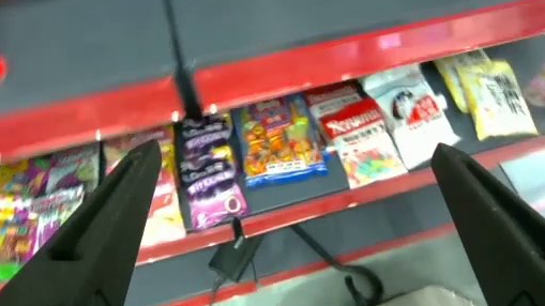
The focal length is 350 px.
greater camera distance (the surface at (379, 299), the surface at (287, 65)): The surface at (379, 299)
camera range to the surface at (407, 217): 1.058 m
measured depth of the surface at (425, 230): 1.041 m
the surface at (216, 154) range from camera: 0.714 m
more distant of the surface at (314, 257) / the surface at (301, 98): The surface at (314, 257)
